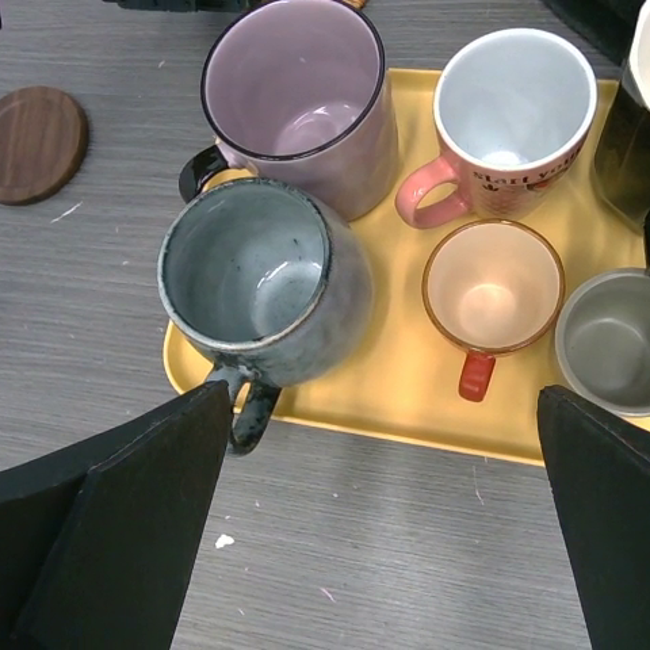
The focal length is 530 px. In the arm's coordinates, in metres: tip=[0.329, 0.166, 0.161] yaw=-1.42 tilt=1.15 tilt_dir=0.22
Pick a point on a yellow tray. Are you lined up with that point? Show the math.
Yellow tray: pixel (392, 392)
Where the gripper would land, going straight down: (425, 434)
Offset right in the picture ≈ -0.019 m
Offset up in the picture ≈ 0.023 m
Picture right, in the arm's axes = (cos(yaw), sin(yaw)) = (cos(-1.42), sin(-1.42)) = (0.150, -0.989)
Picture up, in the arm's axes = (-sin(yaw), cos(yaw)) = (0.989, 0.150)
Move = offset right · picture right + offset up · picture up = -0.019 · (0.150, -0.989) + 0.023 · (0.989, 0.150) = (0.020, 0.022) m
Goal = tip + move = (0.329, 0.166) + (0.020, 0.022) = (0.349, 0.188) m
Distance to move = √(0.020² + 0.022²) = 0.030 m
Lined up (within 0.02 m)? 0.030 ≥ 0.02, so no
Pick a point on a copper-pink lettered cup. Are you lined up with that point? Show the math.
Copper-pink lettered cup: pixel (515, 98)
Where the gripper would land, going straight down: (425, 434)
Offset right in the picture ≈ 0.052 m
Offset up in the picture ≈ 0.159 m
Picture right, in the arm's axes = (cos(yaw), sin(yaw)) = (cos(-1.42), sin(-1.42)) = (0.150, -0.989)
Picture up, in the arm's axes = (-sin(yaw), cos(yaw)) = (0.989, 0.150)
Move = offset right · picture right + offset up · picture up = 0.052 · (0.150, -0.989) + 0.159 · (0.989, 0.150) = (0.165, -0.028) m
Goal = tip + move = (0.329, 0.166) + (0.165, -0.028) = (0.494, 0.138) m
Distance to move = √(0.165² + (-0.028)²) = 0.167 m
Lined up (within 0.02 m)? 0.167 ≥ 0.02, so no
